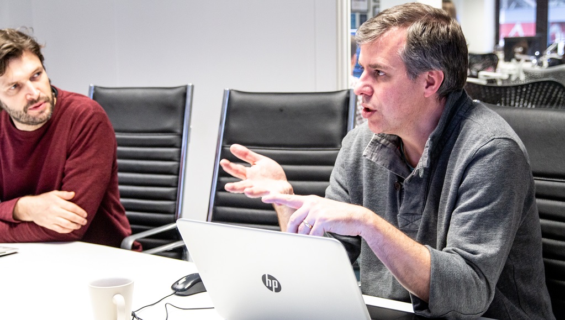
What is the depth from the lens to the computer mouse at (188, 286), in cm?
129.7
